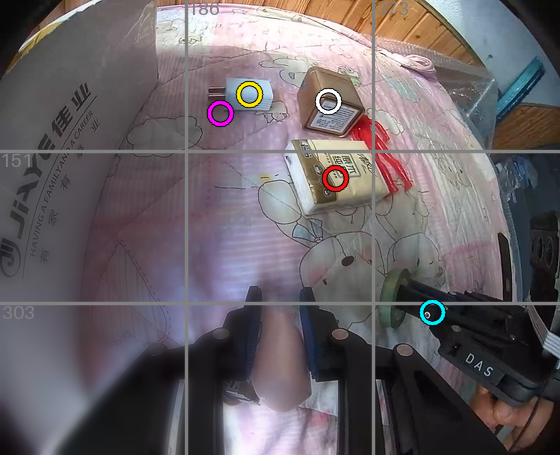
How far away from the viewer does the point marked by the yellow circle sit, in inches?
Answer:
Around 6.1 in.
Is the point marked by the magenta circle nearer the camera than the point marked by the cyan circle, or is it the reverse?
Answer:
The point marked by the cyan circle.
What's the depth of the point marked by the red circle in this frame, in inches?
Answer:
Around 5.6 in.
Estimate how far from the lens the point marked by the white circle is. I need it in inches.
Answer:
Around 5.8 in.
